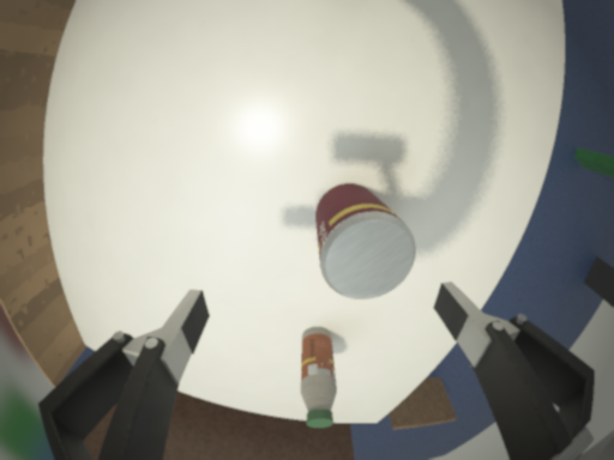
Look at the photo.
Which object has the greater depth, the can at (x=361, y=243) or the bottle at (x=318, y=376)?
bottle
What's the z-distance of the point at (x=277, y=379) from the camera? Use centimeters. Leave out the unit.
39.0
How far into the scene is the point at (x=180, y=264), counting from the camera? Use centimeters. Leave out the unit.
29.7
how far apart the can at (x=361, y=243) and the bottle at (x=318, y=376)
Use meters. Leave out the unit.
0.189
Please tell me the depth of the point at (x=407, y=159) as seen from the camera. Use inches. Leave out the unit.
9.7
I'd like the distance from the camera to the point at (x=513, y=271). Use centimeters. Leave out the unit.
113.6
